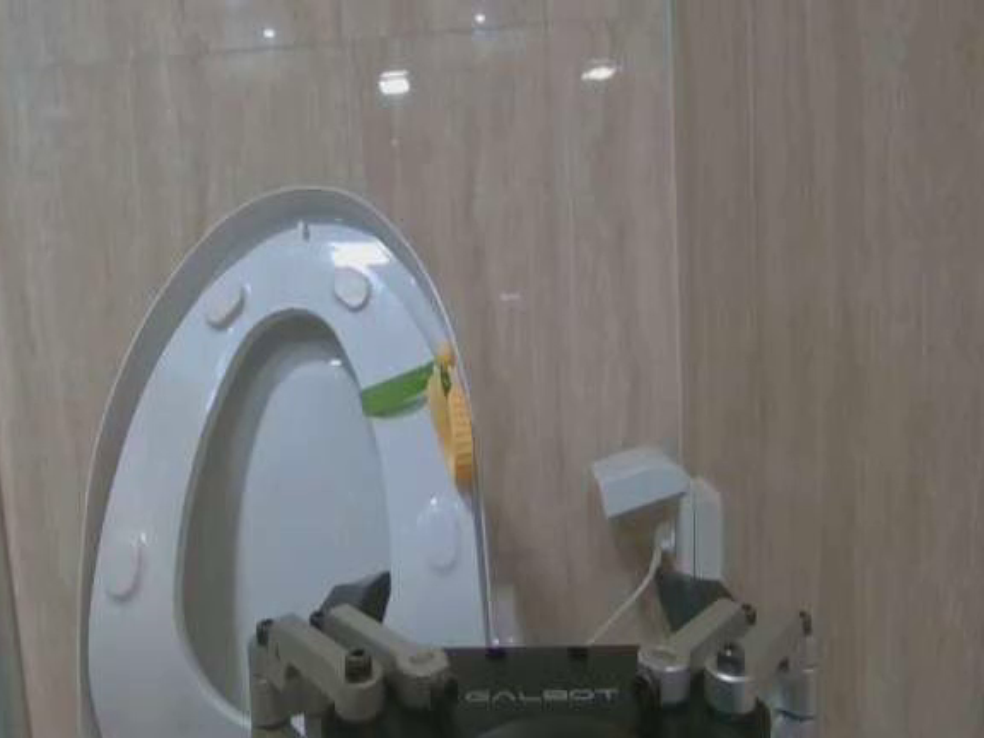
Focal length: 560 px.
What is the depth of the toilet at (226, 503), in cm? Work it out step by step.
Real size ~ 36.4 cm
Edges: (87, 496), (481, 517)
Size in pixels = sqrt((481 - 87)**2 + (517 - 496)**2) = 395 px
Depth = focal length * real size / size in pixels = 560 * 36.4 / 395 = 51.6 cm
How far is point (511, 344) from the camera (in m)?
0.81
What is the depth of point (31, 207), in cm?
79.1
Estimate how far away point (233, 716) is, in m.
0.49
